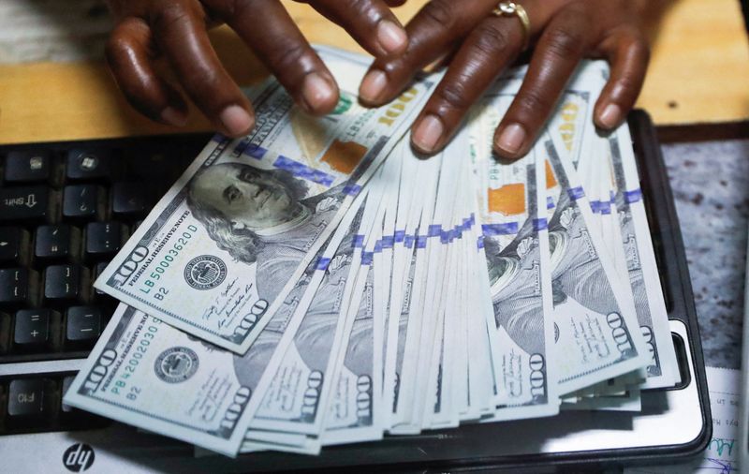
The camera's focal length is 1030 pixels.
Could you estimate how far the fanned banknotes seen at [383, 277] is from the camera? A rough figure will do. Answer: 40 cm
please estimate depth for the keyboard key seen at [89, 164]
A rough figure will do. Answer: 42 cm
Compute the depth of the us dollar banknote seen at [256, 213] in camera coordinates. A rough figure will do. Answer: 41 cm
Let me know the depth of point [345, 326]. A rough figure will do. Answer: 39 cm
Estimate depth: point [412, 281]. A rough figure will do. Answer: 40 cm
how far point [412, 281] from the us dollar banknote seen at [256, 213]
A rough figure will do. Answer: 7 cm
